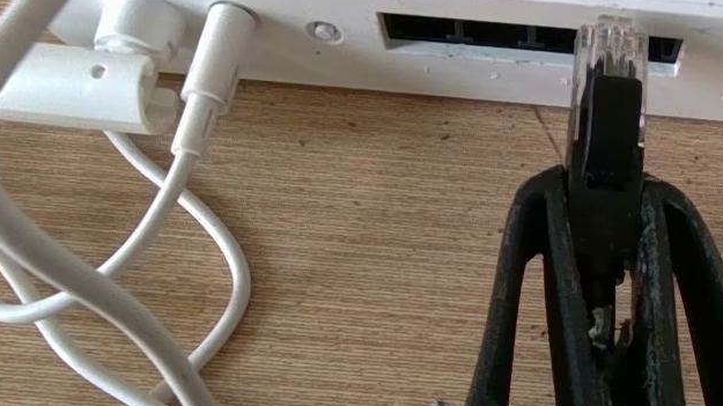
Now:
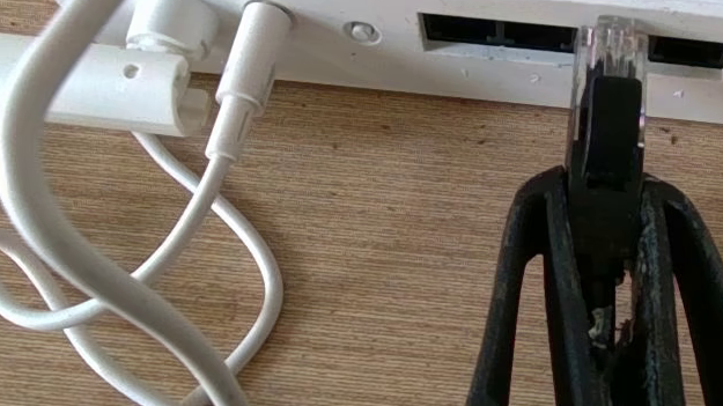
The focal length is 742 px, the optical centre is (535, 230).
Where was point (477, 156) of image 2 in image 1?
[439, 151]
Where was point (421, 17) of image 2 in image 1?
[381, 17]
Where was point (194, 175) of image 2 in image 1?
[163, 172]
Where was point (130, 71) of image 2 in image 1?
[96, 71]
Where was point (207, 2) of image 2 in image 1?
[173, 4]
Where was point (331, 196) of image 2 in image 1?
[298, 191]
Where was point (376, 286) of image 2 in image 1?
[341, 278]
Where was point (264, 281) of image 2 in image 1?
[232, 275]
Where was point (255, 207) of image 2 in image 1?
[224, 203]
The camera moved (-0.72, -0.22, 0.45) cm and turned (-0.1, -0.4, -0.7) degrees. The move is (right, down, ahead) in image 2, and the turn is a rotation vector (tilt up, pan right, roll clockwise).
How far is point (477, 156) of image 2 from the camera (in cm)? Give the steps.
Same point in image 1: (439, 151)
Lens distortion: small
Without the rotation = (439, 151) rotated by (0.1, 0.4, 0.7) degrees = (445, 149)
Shift in x = 445 − 477 = -32 px
Pixels from centre = 445 − 535 = -90 px
Depth = (focal length × move right − pixels from centre × move ahead) / shift = (742 × (-0.72) − (-90) × 0.45) / (-32) = (-534.24 − (-40.5)) / (-32) = -493.74 / (-32) = 15.4 cm
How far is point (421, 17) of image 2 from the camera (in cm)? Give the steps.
Same point in image 1: (381, 17)
Lens distortion: small
Without the rotation = (381, 17) rotated by (0.1, 0.4, 0.7) degrees = (389, 14)
Shift in x = 389 − 421 = -32 px
Pixels from centre = 389 − 535 = -146 px
Depth = (focal length × move right − pixels from centre × move ahead) / shift = (742 × (-0.72) − (-146) × 0.45) / (-32) = (-534.24 − (-65.7)) / (-32) = -468.54 / (-32) = 14.6 cm
